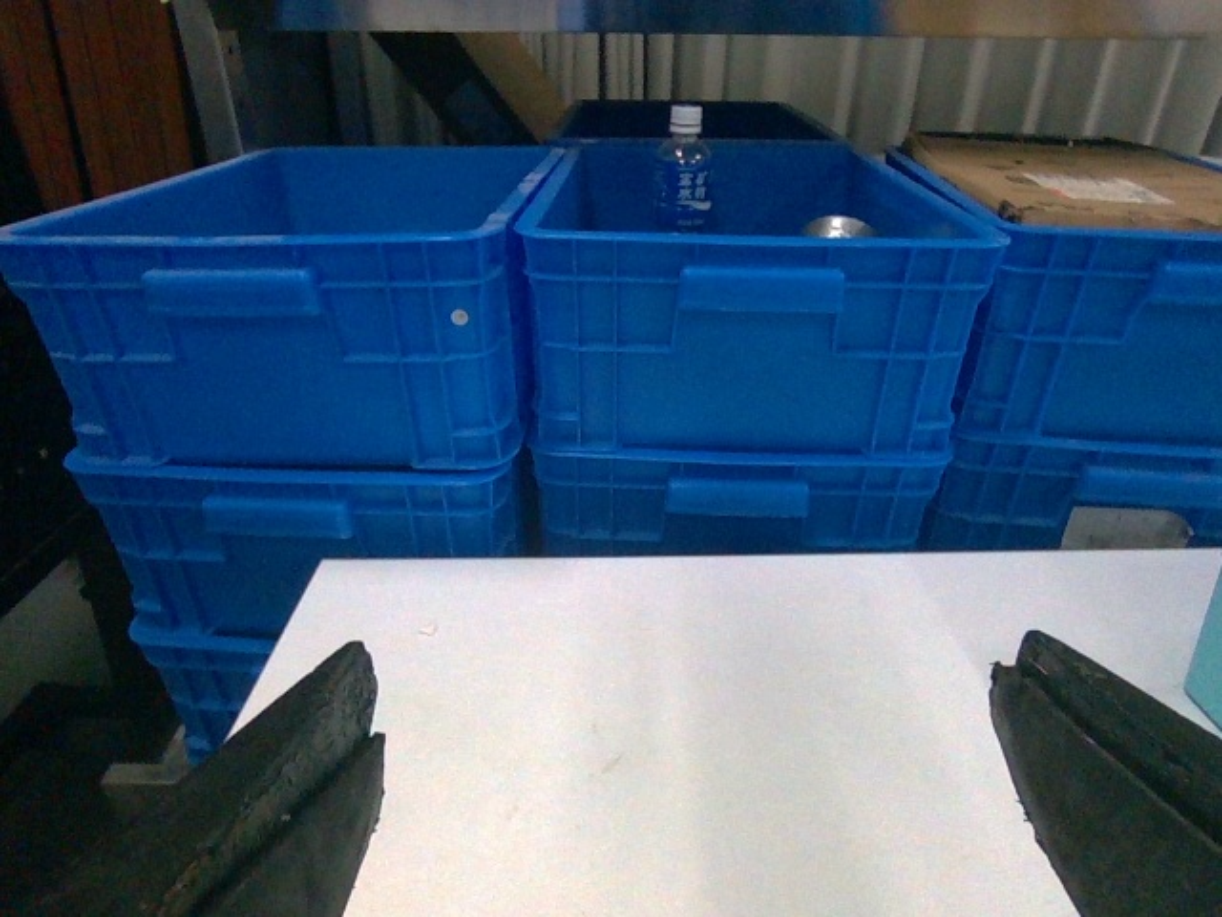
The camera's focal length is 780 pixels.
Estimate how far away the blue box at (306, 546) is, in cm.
57.7
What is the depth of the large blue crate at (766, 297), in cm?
51.4
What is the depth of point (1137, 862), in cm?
8.0
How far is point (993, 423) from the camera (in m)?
0.589
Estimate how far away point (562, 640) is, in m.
0.470
